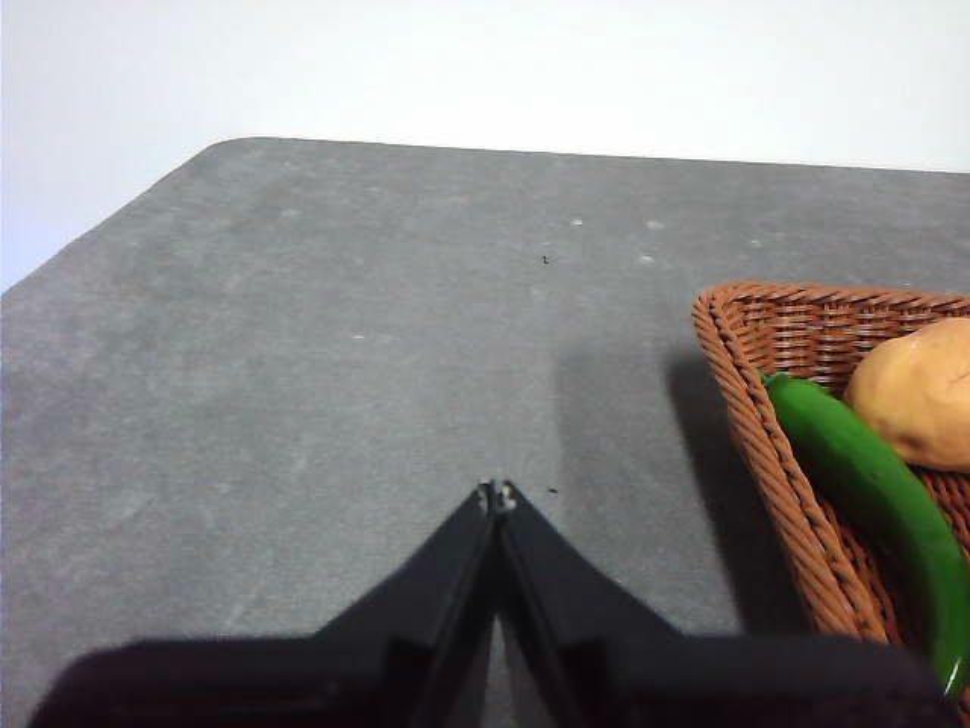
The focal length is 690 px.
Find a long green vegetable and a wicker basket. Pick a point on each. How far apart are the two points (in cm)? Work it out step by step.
Long green vegetable: at (881, 486), depth ≈ 25.7 cm
Wicker basket: at (785, 458), depth ≈ 23.6 cm
Difference in the image plane ≈ 4.6 cm
Depth difference = 25.7 − 23.6 = 2.1 cm
Straight-line distance = √(difference in the image plane² + depth difference²) = √(4.6² + 2.1²) = 5.1 cm
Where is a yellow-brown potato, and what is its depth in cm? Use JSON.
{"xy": [926, 392], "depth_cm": 28.4}
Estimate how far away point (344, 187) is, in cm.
61.5
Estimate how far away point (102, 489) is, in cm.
28.8
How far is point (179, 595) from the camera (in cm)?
24.7
